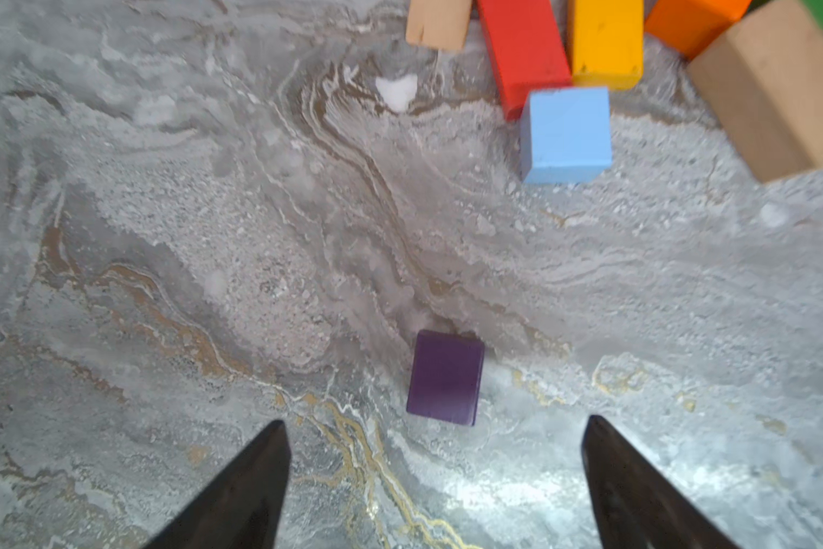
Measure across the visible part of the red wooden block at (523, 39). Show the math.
Physical size ~ 3.1 cm
Opposite edges: (489, 49), (558, 30)
Size in pixels = sqrt((558 - 489)**2 + (49 - 30)**2) = 72 px
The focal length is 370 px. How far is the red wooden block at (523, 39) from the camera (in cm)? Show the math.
Depth = focal length * physical size / size in pixels = 370 * 3.1 / 72 = 15.9 cm
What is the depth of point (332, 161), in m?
0.18
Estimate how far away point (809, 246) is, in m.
0.16
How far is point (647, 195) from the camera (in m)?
0.17
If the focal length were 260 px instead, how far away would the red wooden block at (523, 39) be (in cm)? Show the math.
Depth = focal length * physical size / size in pixels = 260 * 3.1 / 72 = 11.2 cm
